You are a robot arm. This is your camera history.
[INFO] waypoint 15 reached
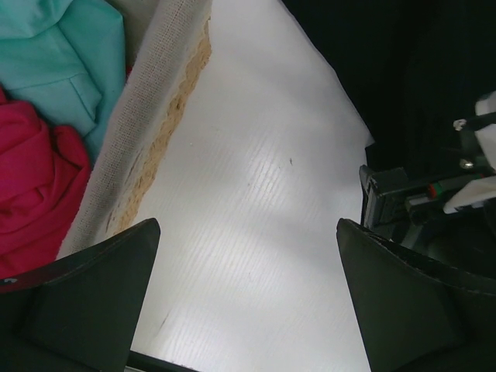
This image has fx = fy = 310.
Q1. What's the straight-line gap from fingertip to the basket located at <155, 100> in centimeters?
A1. 7

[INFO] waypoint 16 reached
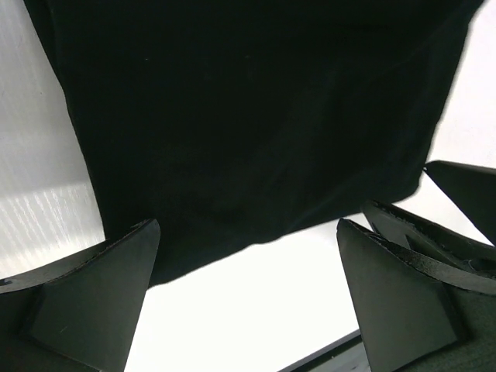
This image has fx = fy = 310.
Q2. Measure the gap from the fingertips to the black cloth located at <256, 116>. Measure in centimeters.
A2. 6

